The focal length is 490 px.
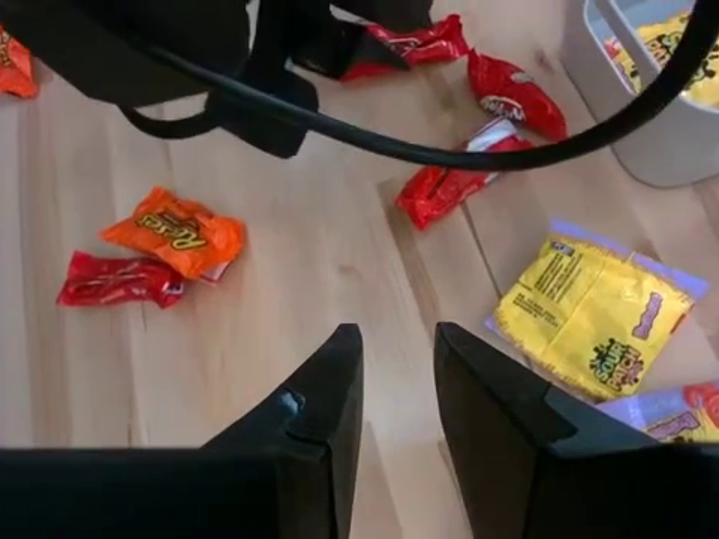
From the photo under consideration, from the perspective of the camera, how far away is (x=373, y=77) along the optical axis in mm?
332

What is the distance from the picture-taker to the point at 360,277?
0.289 meters

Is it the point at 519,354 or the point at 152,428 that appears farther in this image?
the point at 152,428

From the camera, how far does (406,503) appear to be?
0.805ft

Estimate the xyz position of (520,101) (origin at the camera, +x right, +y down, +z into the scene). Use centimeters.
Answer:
(9.3, -9.7, 27.9)

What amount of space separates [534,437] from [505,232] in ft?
0.752

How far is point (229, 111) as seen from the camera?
0.223 meters

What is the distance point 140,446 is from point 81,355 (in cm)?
7.4

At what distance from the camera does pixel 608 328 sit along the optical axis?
23.7 cm

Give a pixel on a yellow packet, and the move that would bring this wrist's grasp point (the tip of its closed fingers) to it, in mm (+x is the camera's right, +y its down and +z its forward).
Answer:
(590, 318), offset (103, 6, 131)

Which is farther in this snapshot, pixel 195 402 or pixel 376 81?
pixel 376 81

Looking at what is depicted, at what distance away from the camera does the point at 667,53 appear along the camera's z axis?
26.4 cm

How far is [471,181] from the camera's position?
281 millimetres

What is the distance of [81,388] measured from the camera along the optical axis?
11.93 inches

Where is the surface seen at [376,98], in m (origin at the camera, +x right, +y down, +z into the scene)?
(0.012, -0.115, 0.326)

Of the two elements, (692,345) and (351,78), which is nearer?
(692,345)

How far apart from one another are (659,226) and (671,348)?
6.6 cm

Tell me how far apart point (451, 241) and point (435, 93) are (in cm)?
10.5
